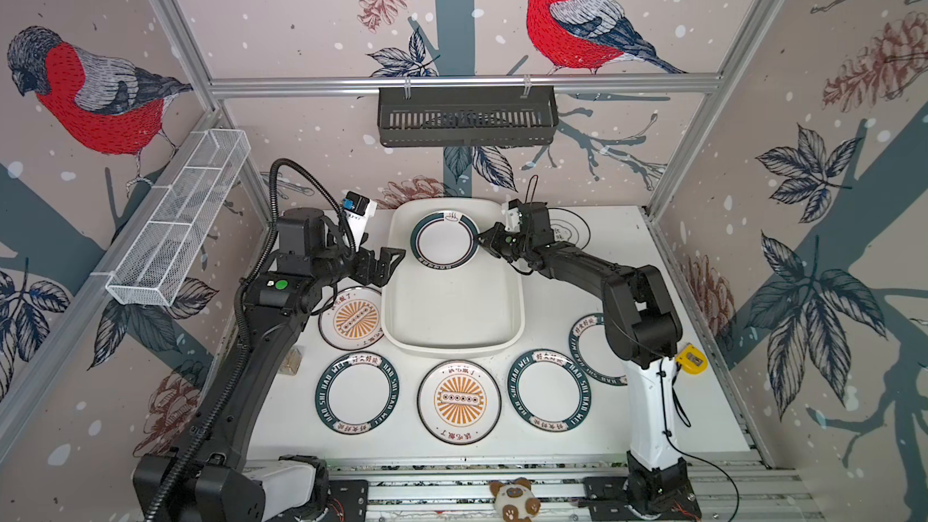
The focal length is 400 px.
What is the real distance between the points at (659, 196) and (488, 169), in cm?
52.2
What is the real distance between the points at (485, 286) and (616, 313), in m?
0.474
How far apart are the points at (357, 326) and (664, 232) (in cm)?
95.8
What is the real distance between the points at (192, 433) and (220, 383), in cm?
5.3
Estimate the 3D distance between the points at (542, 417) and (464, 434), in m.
0.166
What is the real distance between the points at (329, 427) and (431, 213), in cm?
56.0
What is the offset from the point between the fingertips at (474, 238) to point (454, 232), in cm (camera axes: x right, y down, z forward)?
-4.8, -1.8, 3.3
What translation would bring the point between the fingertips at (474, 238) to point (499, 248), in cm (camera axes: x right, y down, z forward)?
5.1, 2.4, -8.5
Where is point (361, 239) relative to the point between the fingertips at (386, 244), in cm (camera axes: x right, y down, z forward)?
-2.7, -0.8, -10.2
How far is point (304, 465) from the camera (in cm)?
63.5
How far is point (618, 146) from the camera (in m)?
1.111
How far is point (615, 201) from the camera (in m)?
1.263
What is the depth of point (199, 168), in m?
0.880
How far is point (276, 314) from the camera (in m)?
0.504
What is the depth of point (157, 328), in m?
0.805
